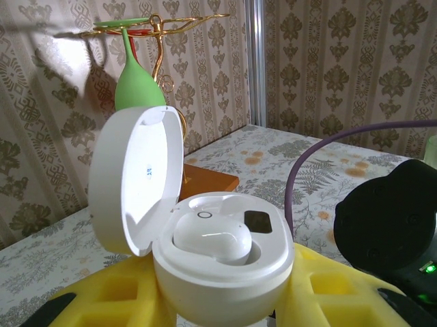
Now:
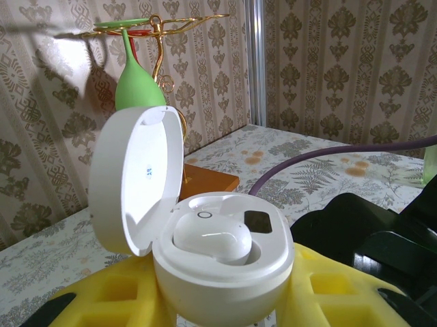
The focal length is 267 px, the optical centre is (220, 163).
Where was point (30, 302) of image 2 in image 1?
[28, 303]
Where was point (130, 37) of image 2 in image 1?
[129, 36]
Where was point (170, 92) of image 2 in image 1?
[170, 92]
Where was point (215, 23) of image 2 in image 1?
[215, 23]
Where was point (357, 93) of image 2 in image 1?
[357, 94]
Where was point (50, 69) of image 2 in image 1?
[50, 69]
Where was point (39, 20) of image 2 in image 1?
[39, 19]
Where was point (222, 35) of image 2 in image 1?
[222, 35]
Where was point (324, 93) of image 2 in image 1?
[324, 94]
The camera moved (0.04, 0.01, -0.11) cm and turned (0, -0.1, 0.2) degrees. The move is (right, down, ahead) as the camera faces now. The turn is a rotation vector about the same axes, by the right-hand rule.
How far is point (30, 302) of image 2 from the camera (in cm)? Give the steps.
In image 1: (28, 303)
Lens distortion: small
Corrected for the turn = (28, 303) rotated by (0, 0.1, -0.2) degrees = (29, 303)
Shift in x = 29 - 30 = -1 px, too small to triangulate
Depth ≈ 37.3 cm
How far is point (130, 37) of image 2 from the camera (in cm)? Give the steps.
In image 1: (129, 36)
Lens distortion: small
Corrected for the turn = (129, 36) rotated by (0, 0.1, -0.2) degrees = (129, 36)
Shift in x = 129 - 130 = -1 px, too small to triangulate
Depth ≈ 42.7 cm
